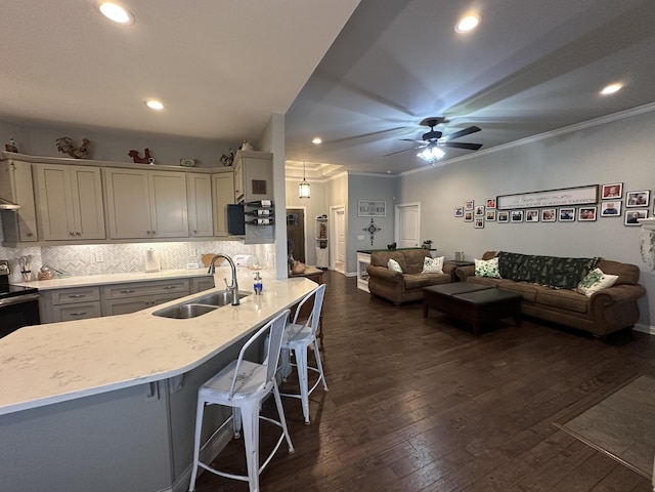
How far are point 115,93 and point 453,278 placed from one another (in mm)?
5965

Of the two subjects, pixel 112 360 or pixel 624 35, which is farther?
pixel 624 35

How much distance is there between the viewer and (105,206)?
3.38 meters

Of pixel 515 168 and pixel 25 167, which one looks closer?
pixel 25 167

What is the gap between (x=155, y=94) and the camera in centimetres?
250

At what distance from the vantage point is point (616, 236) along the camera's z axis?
12.6ft

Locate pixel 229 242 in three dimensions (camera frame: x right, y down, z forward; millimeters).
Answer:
(-1581, -58, 4203)

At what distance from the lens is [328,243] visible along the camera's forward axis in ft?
28.8

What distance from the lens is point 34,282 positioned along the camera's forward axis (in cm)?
309

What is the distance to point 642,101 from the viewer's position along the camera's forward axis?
11.0 ft

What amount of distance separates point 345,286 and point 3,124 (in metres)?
6.01

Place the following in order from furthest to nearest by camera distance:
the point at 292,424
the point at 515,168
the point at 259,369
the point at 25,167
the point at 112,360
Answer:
the point at 515,168, the point at 25,167, the point at 292,424, the point at 259,369, the point at 112,360

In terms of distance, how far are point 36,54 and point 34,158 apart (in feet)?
5.79

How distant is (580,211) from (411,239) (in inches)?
151

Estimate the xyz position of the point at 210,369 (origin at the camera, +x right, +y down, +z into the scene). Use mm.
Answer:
(-782, 823, 1733)

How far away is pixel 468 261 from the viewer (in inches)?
234

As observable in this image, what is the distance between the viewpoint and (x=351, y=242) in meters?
7.61

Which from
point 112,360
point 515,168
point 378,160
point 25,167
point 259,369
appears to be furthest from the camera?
point 378,160

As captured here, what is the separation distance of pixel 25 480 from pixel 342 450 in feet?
5.22

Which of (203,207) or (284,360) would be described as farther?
(203,207)

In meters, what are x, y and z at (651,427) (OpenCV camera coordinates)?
(2.39, 1.34, 1.92)

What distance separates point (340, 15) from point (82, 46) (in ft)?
5.96

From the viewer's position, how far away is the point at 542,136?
4578 millimetres
